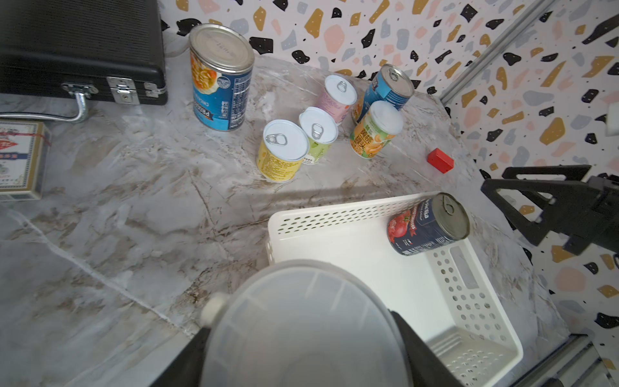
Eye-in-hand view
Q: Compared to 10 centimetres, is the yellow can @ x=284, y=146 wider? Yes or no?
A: no
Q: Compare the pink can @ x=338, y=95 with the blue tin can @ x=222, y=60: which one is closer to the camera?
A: the blue tin can
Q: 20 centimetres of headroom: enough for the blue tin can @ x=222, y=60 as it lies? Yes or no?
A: yes
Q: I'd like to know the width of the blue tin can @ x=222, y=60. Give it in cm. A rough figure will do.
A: 8 centimetres
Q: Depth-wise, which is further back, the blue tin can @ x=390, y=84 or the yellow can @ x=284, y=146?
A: the blue tin can
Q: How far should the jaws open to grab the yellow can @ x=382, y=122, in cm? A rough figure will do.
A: 7 centimetres
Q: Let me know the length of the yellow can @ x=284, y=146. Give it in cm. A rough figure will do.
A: 9 centimetres
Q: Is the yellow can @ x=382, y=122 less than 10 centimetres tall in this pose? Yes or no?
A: yes
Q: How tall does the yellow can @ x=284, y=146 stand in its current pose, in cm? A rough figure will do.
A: 6 centimetres
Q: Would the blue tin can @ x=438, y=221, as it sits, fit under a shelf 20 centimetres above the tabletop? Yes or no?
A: yes
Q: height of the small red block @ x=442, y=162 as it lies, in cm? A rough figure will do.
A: 3 centimetres
